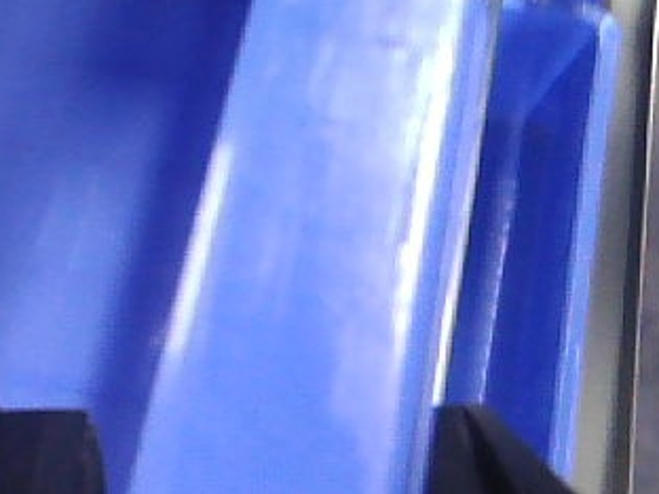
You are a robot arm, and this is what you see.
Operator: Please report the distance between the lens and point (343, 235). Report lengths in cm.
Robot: roughly 9.8 centimeters
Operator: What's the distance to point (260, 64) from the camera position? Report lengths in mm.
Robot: roughly 107 millimeters
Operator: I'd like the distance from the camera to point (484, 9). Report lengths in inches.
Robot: roughly 4.6 inches
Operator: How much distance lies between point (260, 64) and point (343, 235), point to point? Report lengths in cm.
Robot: roughly 2.2 centimeters
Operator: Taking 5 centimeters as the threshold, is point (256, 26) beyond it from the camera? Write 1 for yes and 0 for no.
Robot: 1
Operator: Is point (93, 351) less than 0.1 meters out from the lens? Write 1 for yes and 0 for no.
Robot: 0
